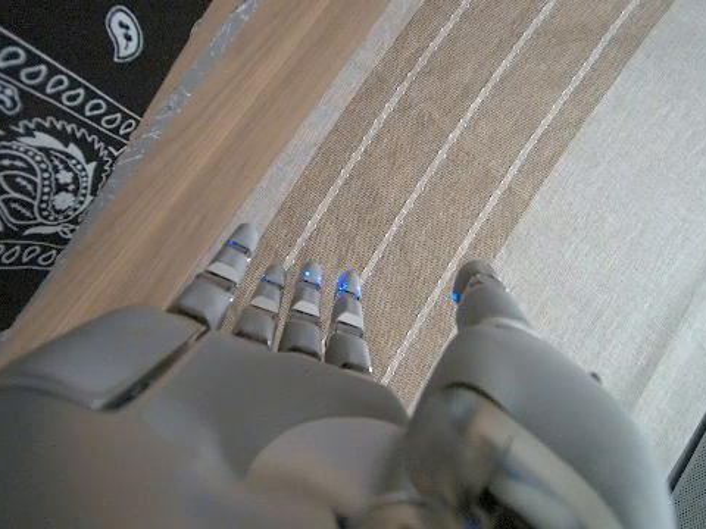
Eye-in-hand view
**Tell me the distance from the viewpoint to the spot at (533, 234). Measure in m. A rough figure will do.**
Roughly 0.54 m from the viewpoint.

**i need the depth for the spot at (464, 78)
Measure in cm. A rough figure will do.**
Roughly 54 cm from the viewpoint.

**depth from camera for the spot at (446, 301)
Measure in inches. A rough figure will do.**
Somewhere near 20 in.

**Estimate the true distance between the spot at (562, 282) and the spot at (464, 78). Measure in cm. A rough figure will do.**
Roughly 35 cm.

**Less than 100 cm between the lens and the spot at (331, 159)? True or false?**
True.

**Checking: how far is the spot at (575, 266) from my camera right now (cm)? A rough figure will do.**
I'd estimate 55 cm.

